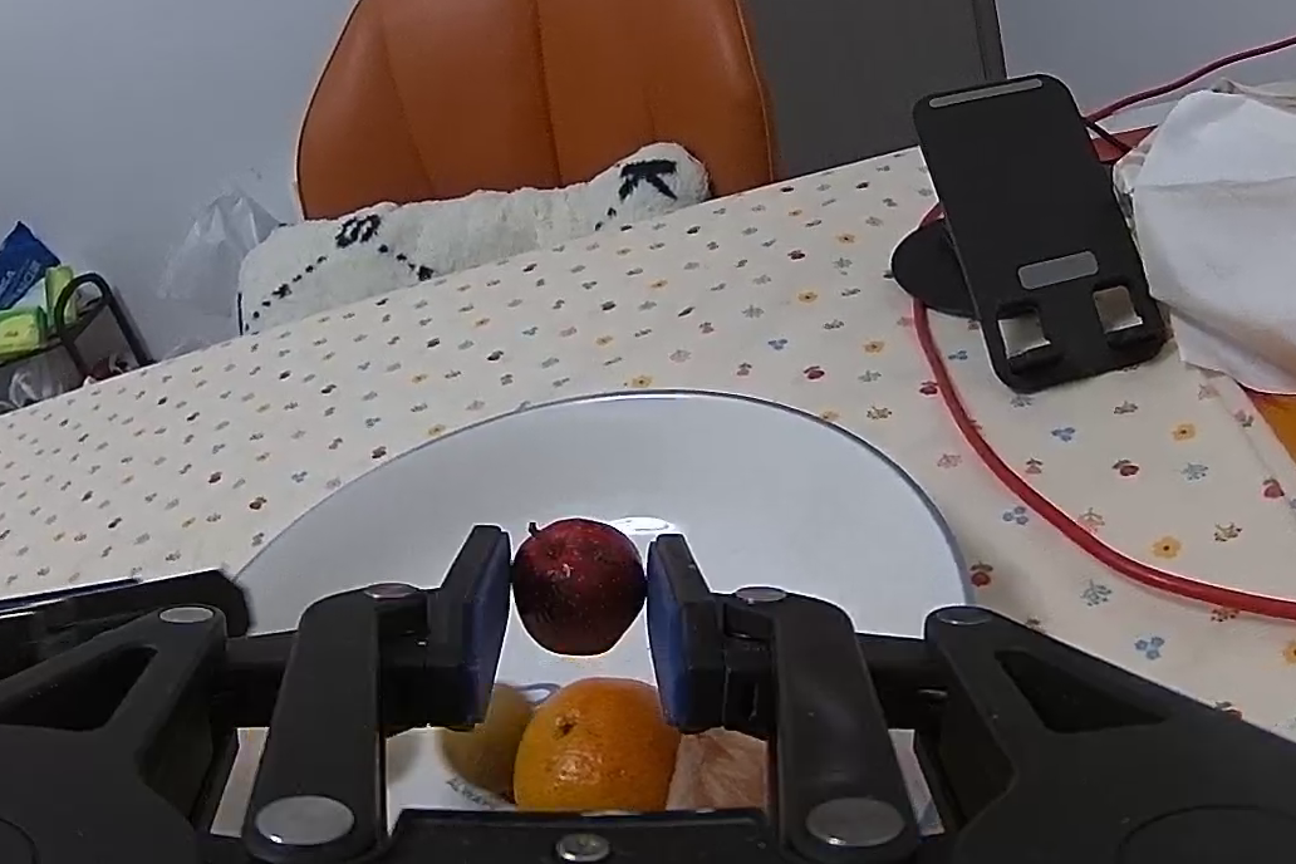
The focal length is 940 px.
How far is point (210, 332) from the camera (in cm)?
178.5
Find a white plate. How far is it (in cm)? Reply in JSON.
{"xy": [775, 497], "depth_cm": 24.5}
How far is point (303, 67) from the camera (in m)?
1.67
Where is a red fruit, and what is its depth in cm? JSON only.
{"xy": [579, 577], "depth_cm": 12.9}
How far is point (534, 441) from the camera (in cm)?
28.8
